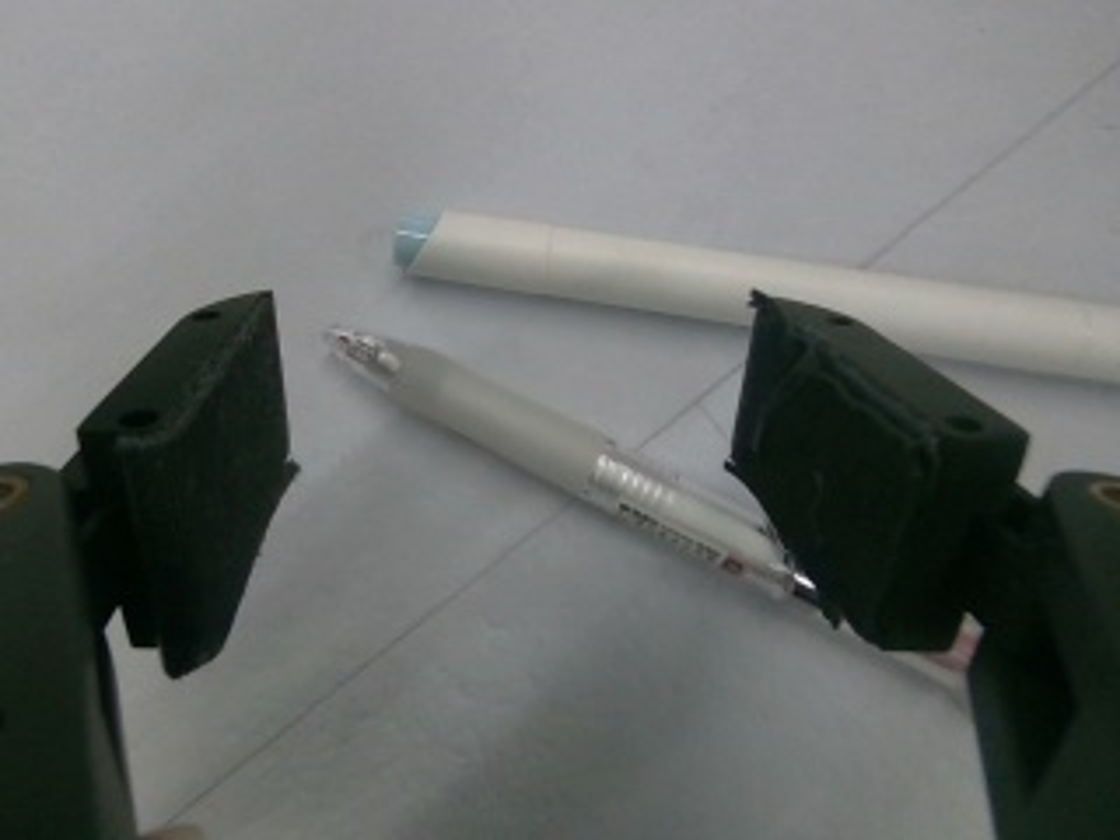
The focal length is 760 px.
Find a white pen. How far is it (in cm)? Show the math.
Pixel: (516, 428)
Edge pixels: (329, 329), (789, 568)
Size in pixels = sqrt((789 - 329)^2 + (568 - 329)^2) = 518 px
Actual size ≈ 9.1 cm
Depth = focal length * actual size / size in pixels = 760 * 9.1 / 518 = 13.4 cm
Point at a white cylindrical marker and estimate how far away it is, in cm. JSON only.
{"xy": [1041, 334], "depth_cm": 12.7}
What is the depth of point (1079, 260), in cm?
13.8
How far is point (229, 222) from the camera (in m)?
0.150
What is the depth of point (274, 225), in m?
0.150
